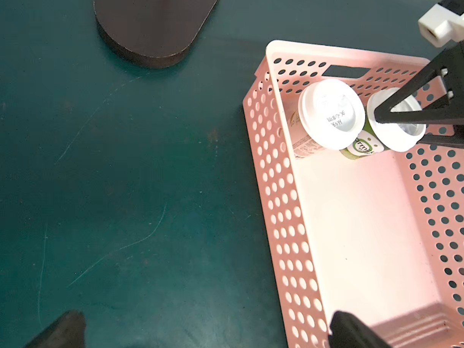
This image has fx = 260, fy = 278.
Operator: Would a sideways shift to the camera's left take the gripper away from or toward the yogurt cup at pixel (381, 136)?
Robot: Away from.
Operator: If the gripper slid straight sideways into the yogurt cup at pixel (381, 136), which side of the yogurt cup at pixel (381, 136), as the camera sees it, would take the hit, left or right?
Robot: Left.
